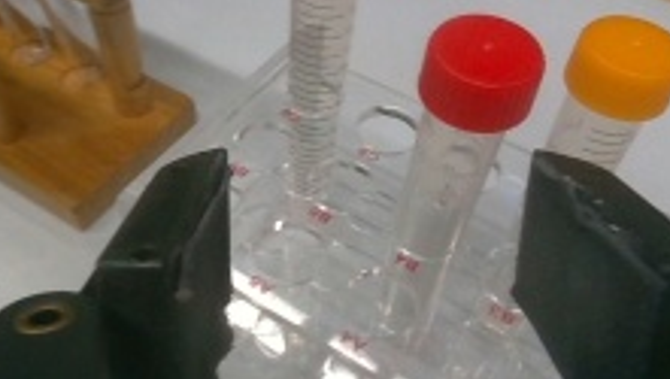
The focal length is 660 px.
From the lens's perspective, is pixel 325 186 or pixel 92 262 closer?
pixel 325 186

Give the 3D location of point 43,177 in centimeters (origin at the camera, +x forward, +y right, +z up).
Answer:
(23.2, -10.4, 0.4)

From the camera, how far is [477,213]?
6.55 inches

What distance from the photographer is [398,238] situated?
158mm

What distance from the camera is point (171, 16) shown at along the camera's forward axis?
0.320 meters

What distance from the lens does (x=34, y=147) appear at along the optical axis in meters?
0.242

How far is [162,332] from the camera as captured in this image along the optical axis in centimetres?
7.0

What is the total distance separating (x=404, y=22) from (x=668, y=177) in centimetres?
14.0

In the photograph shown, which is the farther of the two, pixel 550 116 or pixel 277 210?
pixel 550 116

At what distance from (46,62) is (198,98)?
65mm

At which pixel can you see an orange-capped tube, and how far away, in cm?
(613, 101), 12.9 cm

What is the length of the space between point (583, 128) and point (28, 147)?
0.195 metres

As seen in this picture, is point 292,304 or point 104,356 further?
point 292,304

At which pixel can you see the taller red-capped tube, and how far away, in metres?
[322,31], 0.161 metres

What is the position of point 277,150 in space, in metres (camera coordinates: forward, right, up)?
(0.174, -0.015, 0.011)

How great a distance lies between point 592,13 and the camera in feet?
1.133

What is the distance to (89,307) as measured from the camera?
0.221 feet

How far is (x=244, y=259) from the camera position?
153mm

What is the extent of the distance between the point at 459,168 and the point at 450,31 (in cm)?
2.7
